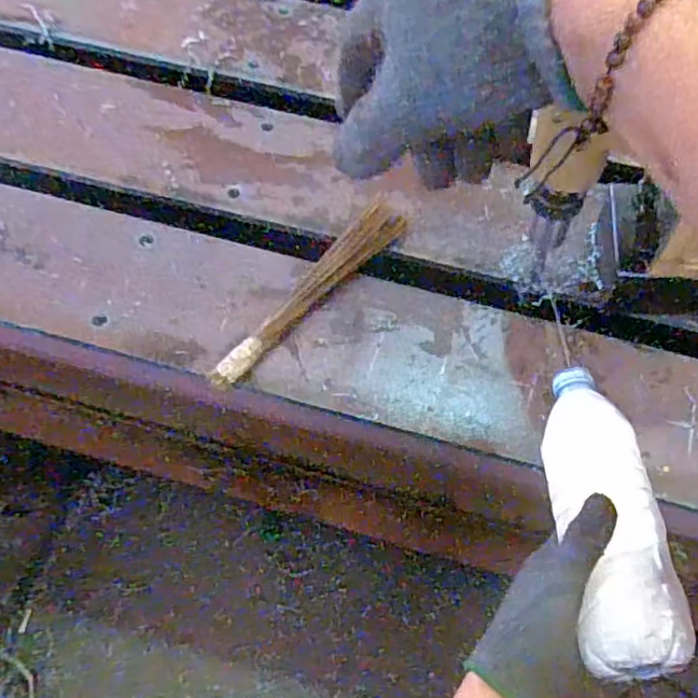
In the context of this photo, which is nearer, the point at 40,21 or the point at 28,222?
the point at 28,222

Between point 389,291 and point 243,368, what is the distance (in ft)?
0.532

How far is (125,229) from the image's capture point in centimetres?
69.3

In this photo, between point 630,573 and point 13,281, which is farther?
point 13,281

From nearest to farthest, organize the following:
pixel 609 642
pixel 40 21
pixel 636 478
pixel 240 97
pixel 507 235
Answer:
pixel 609 642
pixel 636 478
pixel 507 235
pixel 240 97
pixel 40 21

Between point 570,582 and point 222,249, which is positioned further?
point 222,249

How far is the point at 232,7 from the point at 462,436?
614 mm

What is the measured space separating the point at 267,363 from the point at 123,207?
243mm

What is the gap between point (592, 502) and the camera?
380mm

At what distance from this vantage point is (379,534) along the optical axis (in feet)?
1.940

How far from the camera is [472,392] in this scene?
1.880 feet

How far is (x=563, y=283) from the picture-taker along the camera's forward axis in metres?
0.621

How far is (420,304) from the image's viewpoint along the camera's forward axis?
0.631 m

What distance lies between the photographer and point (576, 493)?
0.430 meters

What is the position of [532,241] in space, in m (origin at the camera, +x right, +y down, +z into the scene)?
(0.186, -0.105, 0.636)

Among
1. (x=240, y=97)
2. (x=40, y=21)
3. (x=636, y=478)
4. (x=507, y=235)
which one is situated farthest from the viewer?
(x=40, y=21)

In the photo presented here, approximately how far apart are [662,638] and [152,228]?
0.592 m

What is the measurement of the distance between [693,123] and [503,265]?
45.0 centimetres

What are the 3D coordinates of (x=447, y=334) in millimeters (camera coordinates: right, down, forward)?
(96, -12, 606)

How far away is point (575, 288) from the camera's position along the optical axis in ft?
2.030

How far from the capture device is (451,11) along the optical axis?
233 mm

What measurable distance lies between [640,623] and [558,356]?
0.941 ft

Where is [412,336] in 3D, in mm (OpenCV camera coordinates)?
(63, -10, 610)
